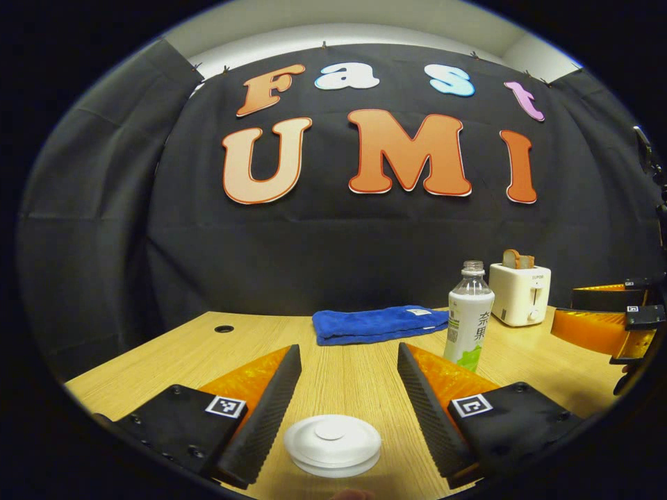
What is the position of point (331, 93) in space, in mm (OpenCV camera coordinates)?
(-20, -663, 635)

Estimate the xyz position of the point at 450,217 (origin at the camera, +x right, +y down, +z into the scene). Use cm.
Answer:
(34.5, -11.2, 58.6)

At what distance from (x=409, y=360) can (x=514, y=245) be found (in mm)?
720

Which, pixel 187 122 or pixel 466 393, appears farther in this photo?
pixel 187 122

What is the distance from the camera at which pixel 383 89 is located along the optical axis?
1.973ft

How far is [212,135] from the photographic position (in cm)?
68.2

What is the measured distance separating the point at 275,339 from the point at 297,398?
0.252 m

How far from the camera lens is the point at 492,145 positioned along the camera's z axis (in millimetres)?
539

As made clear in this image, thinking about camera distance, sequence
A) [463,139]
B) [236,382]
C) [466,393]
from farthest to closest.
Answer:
[463,139]
[236,382]
[466,393]

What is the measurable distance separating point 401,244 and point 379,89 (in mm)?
654

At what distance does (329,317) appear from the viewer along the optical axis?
1.824ft

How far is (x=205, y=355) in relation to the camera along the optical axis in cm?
38.5

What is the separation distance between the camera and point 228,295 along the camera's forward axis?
69.2cm

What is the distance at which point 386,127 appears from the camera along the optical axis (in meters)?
0.599

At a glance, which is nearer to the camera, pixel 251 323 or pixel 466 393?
pixel 466 393

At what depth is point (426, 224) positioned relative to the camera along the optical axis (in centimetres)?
60.3

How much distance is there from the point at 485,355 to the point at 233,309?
755 mm

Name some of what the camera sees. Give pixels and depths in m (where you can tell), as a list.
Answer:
- table (347,374): 0.350 m
- lid (331,444)
